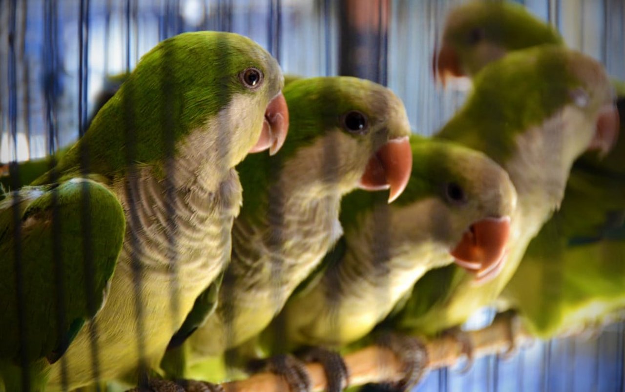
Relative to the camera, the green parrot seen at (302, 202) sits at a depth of 13.9 in.
